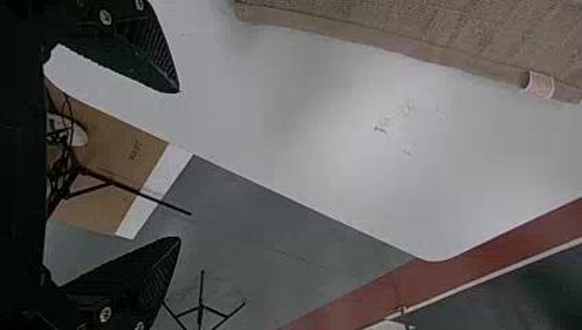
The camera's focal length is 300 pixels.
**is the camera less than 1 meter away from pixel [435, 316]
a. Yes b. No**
b

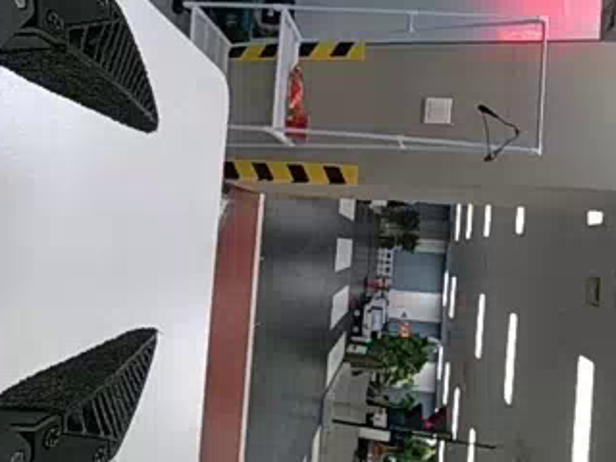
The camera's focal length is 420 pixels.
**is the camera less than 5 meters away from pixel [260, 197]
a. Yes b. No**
a

